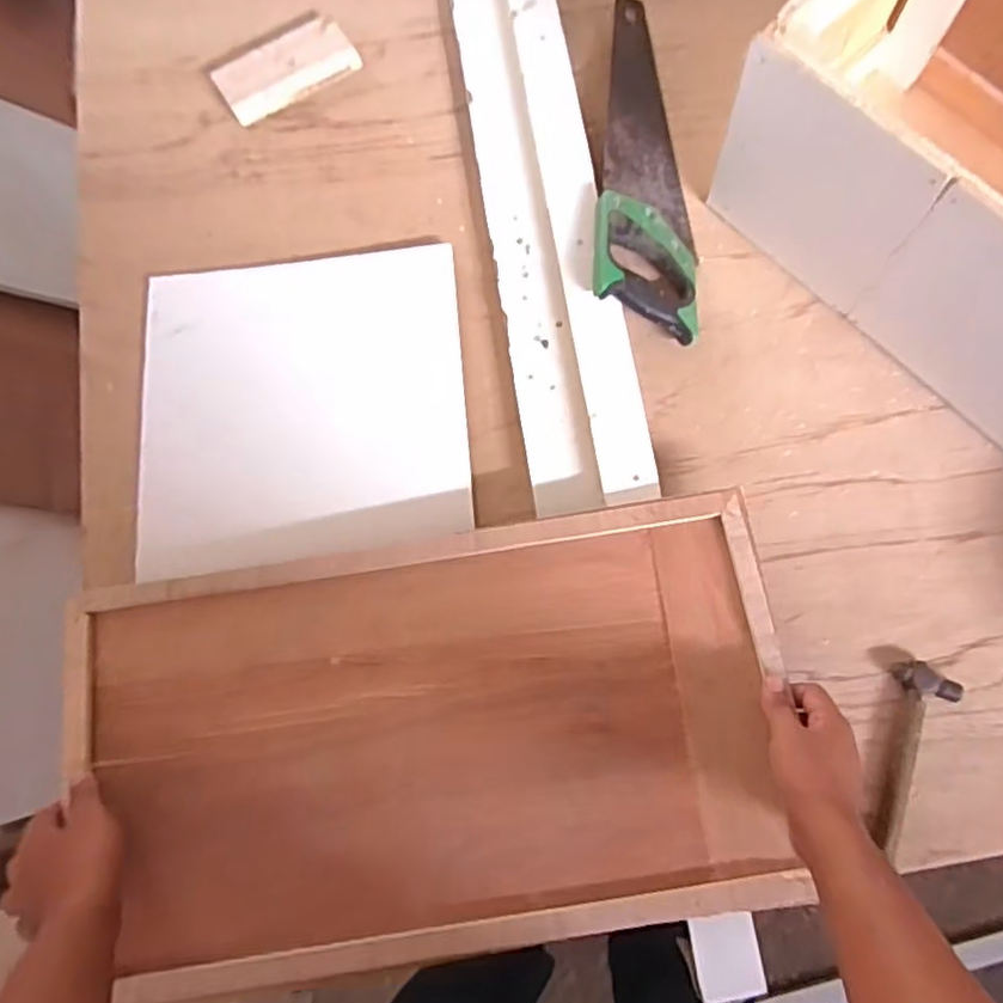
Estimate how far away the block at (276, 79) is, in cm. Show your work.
Edges: (222, 101), (346, 36)
True size ≈ 16.1 cm
Size in the image = sqrt((346 - 222)^2 + (101 - 36)^2) = 140 px
Focal length ≈ 760 px
Distance = focal length * true size / size in the image = 760 * 16.1 / 140 = 87.4 cm
